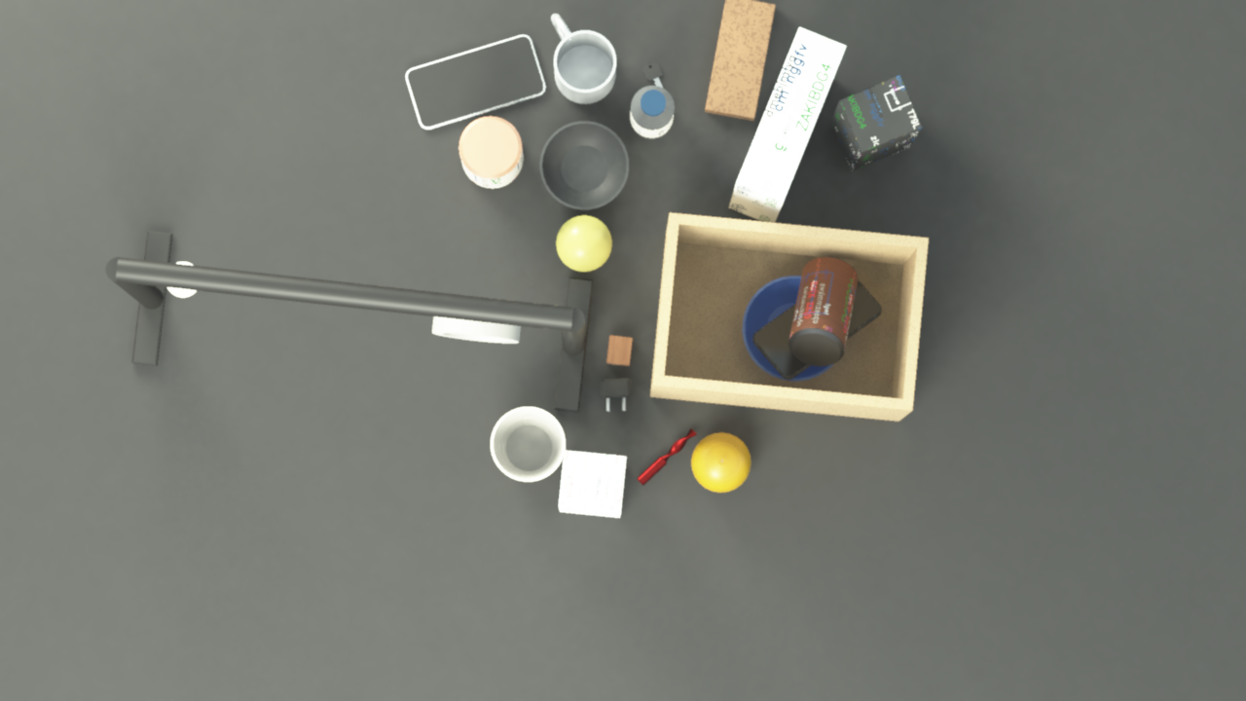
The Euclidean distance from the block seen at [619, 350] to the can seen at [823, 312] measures 0.28 m.
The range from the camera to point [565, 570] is 5.20 m.
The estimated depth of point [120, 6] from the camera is 5.24 m.
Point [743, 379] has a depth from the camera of 5.21 m.
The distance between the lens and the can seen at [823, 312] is 5.06 m.
